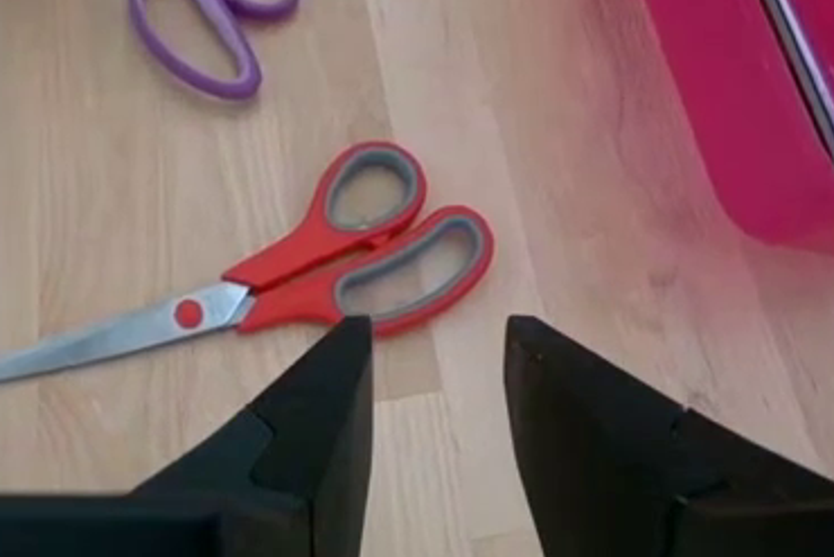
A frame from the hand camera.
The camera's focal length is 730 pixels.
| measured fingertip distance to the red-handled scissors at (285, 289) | 0.161 m. |
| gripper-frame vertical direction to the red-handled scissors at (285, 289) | Down. |
